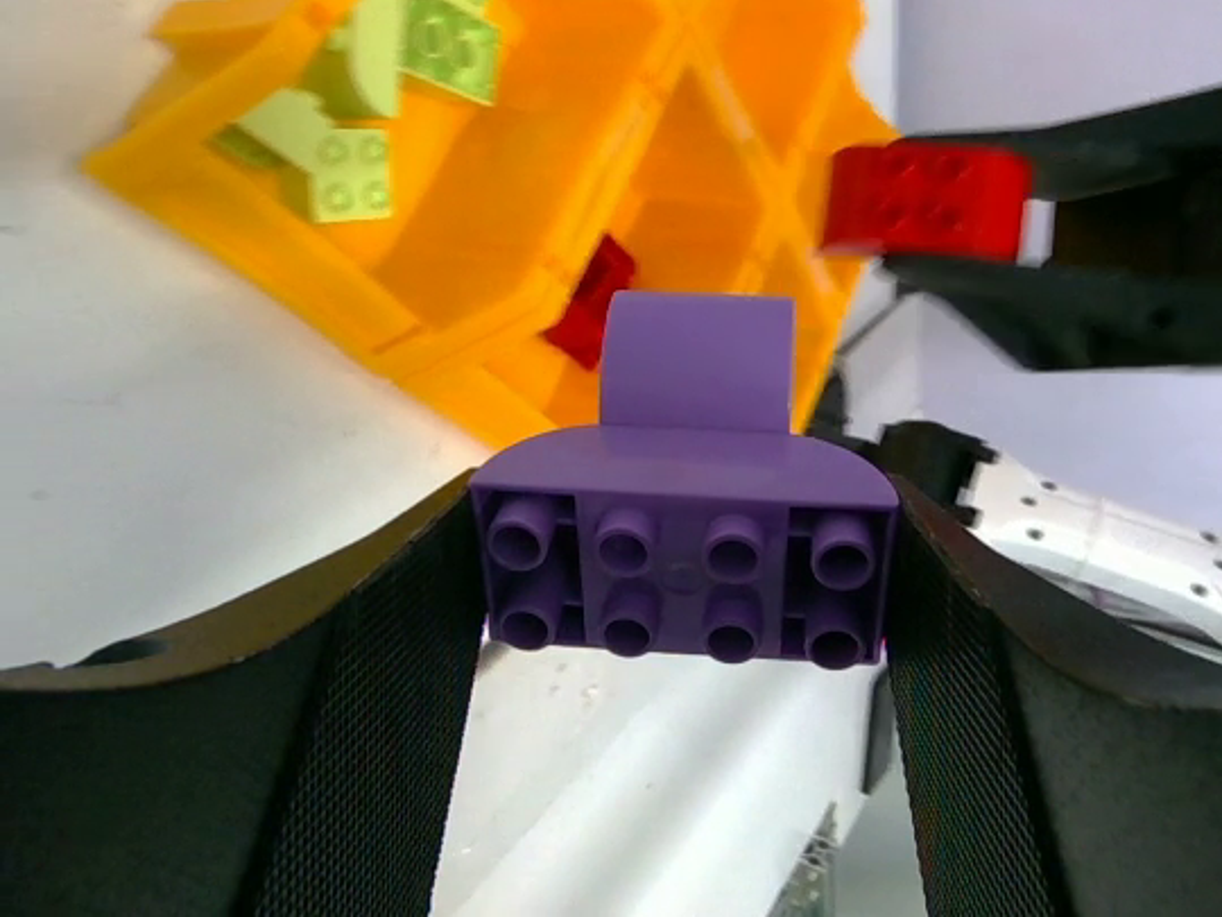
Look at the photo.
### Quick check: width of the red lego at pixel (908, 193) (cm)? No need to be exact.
3 cm

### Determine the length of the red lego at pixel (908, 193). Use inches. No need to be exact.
2 in

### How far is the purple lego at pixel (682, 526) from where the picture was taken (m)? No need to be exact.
0.13 m

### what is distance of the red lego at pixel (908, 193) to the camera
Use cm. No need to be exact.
26 cm

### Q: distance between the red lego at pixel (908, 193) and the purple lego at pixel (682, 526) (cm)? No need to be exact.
17 cm

